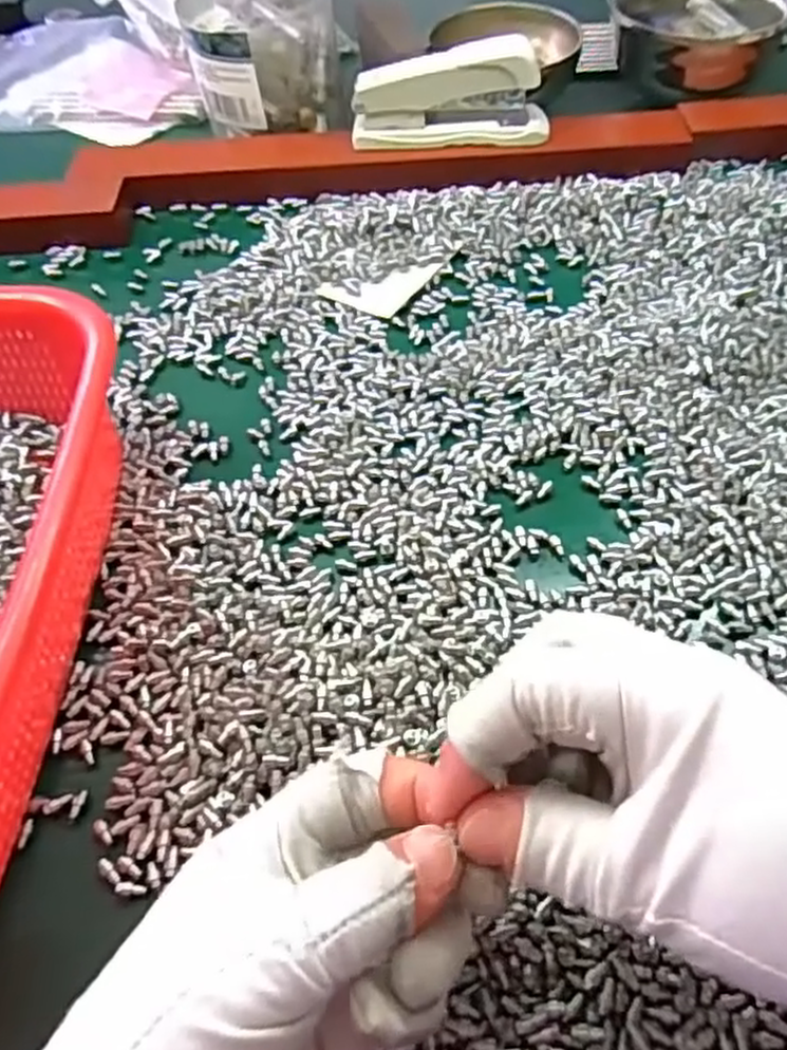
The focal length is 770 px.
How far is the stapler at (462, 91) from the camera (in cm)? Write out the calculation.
Edges: (353, 90), (540, 84)
Physical size ≈ 11.8 cm
Size in pixels = √((540 - 353)² + (90 - 84)²) = 187 px
Depth = focal length · physical size / size in pixels = 770 · 11.8 / 187 = 48.6 cm
